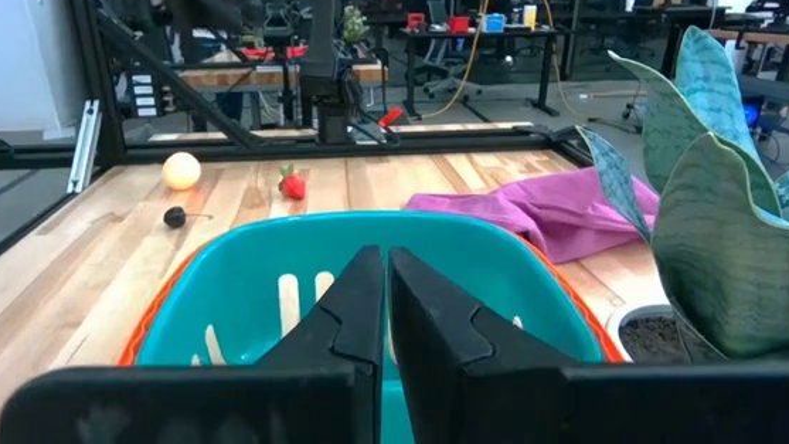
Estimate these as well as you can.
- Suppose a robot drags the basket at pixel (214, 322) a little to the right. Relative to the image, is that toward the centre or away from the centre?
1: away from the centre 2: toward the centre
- 2
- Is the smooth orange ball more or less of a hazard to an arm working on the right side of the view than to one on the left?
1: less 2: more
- 1
